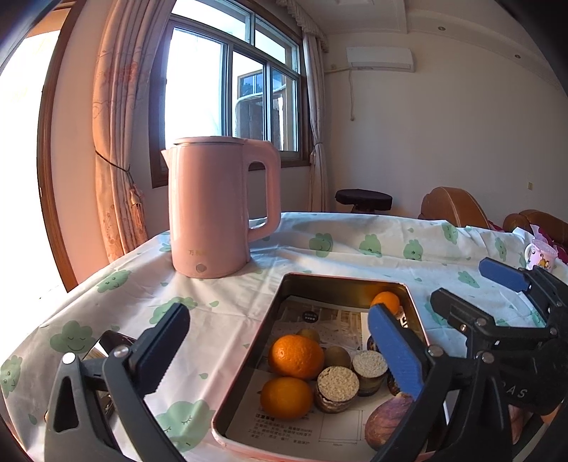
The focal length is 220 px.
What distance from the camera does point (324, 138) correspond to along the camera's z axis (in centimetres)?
225.1

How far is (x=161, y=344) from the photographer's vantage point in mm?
72

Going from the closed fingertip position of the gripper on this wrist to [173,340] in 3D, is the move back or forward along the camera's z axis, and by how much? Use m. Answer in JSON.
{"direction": "back", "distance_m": 0.049}

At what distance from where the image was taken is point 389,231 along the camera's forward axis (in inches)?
15.41

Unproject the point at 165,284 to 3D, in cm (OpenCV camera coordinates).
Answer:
(-17.5, 6.5, 30.4)

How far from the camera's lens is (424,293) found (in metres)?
0.26

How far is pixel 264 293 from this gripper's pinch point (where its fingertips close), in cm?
16.5

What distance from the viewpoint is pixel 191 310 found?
0.824 feet

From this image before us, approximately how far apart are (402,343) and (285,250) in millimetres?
323

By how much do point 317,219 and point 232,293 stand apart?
0.741ft

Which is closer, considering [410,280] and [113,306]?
[113,306]

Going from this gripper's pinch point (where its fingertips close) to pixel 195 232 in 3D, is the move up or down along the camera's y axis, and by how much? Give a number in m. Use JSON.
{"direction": "up", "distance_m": 0.051}

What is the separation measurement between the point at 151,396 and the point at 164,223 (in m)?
0.97

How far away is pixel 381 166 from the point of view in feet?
7.13

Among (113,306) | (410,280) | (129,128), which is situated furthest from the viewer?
(129,128)

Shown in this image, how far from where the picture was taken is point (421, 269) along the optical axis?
1.079 feet

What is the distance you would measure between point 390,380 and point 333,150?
8.627 ft

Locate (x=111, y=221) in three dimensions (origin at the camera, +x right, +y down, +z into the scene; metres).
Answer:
(-0.638, -0.084, 0.653)

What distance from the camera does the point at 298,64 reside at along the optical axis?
71.49 inches

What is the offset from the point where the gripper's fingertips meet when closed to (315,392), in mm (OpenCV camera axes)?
(29, 77, 3)

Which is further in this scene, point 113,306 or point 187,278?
point 187,278

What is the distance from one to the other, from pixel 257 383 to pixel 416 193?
2571 mm

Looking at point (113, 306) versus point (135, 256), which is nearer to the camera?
point (113, 306)

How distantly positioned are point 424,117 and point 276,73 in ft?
5.46

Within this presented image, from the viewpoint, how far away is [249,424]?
4.75 inches

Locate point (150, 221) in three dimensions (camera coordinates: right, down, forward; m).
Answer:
(-0.585, -0.098, 0.876)

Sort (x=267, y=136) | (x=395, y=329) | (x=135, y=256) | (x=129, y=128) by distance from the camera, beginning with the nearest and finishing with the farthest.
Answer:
(x=395, y=329) → (x=135, y=256) → (x=129, y=128) → (x=267, y=136)
